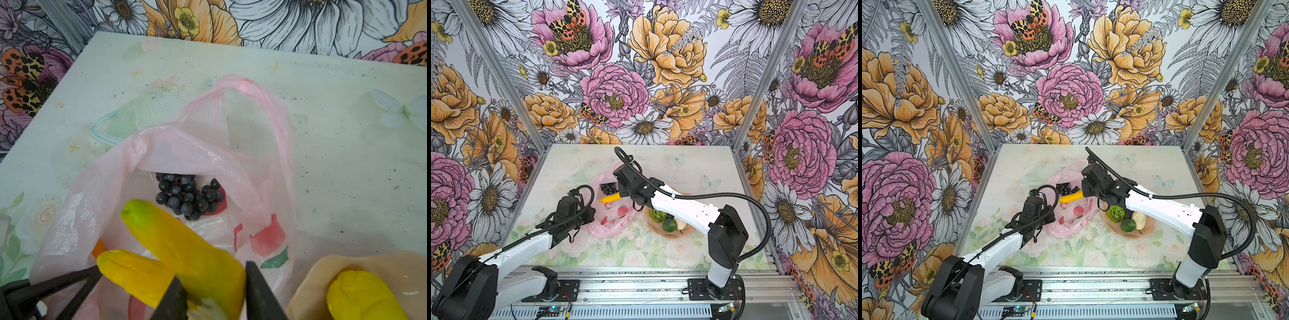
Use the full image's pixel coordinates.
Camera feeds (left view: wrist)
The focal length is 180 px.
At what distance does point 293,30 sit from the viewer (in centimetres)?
38.6

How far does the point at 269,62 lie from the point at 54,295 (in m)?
0.502

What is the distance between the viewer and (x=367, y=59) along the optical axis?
0.388 metres

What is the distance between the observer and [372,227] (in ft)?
0.841

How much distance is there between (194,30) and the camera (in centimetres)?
44.5

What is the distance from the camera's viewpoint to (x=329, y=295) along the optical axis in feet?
0.647

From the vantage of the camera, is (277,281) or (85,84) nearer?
(277,281)

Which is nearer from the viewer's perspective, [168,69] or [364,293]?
[364,293]

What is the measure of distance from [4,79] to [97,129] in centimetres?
24.7

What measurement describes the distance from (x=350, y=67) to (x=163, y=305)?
1.619ft

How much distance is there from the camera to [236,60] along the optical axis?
431 mm

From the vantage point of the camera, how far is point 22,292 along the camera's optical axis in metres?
0.163

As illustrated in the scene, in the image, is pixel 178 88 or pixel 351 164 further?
pixel 178 88

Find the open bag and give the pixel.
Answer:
(202, 149)

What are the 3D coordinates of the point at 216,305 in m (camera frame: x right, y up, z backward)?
(0.001, -0.055, -0.071)

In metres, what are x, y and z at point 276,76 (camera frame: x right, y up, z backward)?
(0.137, 0.168, -0.392)

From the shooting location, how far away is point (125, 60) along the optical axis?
47.0 cm

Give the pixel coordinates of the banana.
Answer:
[182,243]

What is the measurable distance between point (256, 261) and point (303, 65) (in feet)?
1.282
